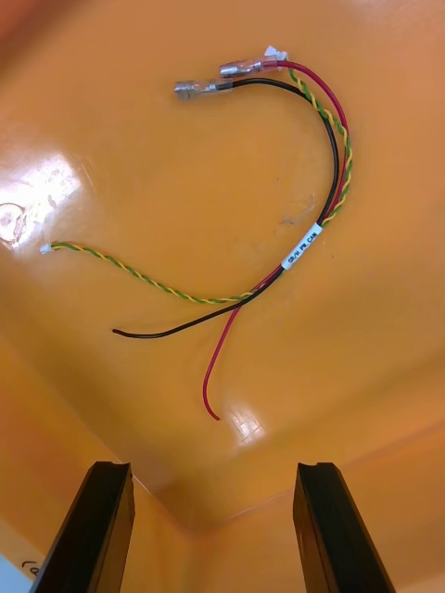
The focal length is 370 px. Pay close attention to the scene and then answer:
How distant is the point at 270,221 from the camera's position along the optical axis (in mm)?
166

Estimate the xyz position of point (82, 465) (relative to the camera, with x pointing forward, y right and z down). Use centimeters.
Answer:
(19.8, -7.2, 9.2)

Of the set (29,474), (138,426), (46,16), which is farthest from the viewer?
(138,426)

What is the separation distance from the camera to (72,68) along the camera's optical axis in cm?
14.7

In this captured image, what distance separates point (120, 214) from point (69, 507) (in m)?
0.145

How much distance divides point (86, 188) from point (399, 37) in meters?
0.141

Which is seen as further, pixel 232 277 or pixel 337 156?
pixel 232 277

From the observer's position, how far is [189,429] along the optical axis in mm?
208

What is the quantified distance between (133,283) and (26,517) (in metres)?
0.113

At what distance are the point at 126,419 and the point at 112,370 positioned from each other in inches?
1.28

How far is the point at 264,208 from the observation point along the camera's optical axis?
0.164 m

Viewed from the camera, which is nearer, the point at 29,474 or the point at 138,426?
the point at 29,474

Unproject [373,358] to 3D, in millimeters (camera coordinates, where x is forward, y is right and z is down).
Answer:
(187, 81, 32)

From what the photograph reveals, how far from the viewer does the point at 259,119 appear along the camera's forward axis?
5.96 inches

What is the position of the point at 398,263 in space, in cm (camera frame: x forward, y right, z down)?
(17.0, 8.6, -1.5)

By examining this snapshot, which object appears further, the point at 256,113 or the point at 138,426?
the point at 138,426

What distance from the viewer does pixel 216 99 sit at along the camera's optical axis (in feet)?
0.490

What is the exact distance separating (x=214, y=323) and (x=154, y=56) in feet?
0.391

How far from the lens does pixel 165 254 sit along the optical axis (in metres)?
0.173

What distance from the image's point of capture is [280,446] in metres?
0.210

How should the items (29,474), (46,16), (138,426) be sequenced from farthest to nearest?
(138,426) → (29,474) → (46,16)

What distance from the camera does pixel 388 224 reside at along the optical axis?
0.538 ft

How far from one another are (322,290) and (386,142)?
0.228 feet
